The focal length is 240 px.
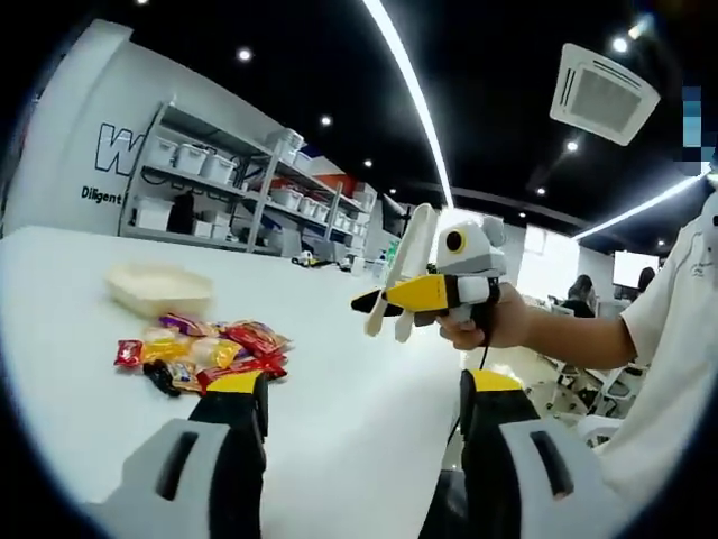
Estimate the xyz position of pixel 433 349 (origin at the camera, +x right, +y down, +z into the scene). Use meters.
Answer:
(0.136, 0.156, 0.427)

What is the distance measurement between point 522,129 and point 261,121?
138.18 inches

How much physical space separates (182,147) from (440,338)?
7.844 ft

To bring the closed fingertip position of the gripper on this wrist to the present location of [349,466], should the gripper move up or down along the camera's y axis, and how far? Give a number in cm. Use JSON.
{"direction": "down", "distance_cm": 8.7}

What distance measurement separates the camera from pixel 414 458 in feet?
0.455

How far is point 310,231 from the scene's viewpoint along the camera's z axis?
12.810ft

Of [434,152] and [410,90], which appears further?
[434,152]

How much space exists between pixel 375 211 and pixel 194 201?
427.8cm

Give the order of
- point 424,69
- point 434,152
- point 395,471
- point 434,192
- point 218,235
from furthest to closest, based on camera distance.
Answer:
point 434,192 > point 434,152 > point 218,235 > point 424,69 > point 395,471

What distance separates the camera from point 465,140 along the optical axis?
288.0 cm

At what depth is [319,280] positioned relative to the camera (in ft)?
3.189

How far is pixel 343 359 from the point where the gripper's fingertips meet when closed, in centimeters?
19.8

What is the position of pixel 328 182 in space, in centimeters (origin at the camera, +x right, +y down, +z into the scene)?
(-68.7, -167.5, 434.2)

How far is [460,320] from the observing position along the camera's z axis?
213 millimetres

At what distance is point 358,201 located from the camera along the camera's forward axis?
4.994 m

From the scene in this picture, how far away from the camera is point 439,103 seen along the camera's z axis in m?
2.240

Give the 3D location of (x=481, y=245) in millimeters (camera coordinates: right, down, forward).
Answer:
(127, -25, 232)

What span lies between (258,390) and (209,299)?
27.0 centimetres

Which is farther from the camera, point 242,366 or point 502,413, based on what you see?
point 242,366

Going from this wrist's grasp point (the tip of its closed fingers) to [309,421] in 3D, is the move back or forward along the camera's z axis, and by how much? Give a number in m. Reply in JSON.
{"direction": "forward", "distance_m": 0.040}

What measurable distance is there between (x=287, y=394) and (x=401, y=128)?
3758 mm

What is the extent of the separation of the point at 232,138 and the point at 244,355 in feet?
8.685

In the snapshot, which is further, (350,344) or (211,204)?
(211,204)

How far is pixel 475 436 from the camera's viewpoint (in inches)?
2.39

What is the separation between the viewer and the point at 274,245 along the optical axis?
279.8 cm

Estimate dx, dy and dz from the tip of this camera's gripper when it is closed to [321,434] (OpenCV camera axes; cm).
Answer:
(-3.1, 8.0, 2.9)

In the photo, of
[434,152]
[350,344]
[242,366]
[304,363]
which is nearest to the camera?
[242,366]
